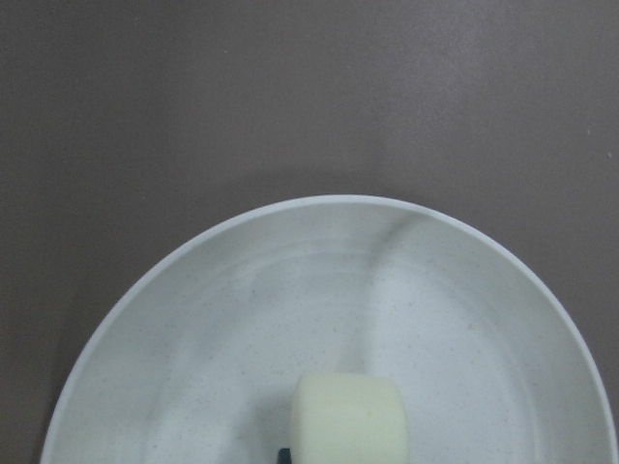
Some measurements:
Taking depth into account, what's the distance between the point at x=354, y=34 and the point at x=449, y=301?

The segment joining the point at x=354, y=34 and the point at x=449, y=301 has a length of 118 mm.

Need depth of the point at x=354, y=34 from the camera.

Seen from the camera, the point at x=354, y=34 lies at a depth of 190 mm.

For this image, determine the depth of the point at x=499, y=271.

From the lens, the point at x=499, y=271 is about 170 mm away.

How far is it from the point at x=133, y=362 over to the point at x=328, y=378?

A string stretched from the point at x=133, y=362 to the point at x=328, y=378 would measure 69 mm.

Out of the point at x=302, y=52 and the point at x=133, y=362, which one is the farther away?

Between the point at x=302, y=52 and the point at x=133, y=362, the object deeper in the scene is the point at x=302, y=52.

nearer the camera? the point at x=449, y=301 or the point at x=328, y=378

Between the point at x=449, y=301 and the point at x=328, y=378, the one that comes first in depth is the point at x=328, y=378.

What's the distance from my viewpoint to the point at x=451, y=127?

The point at x=451, y=127 sits 193 mm from the camera.

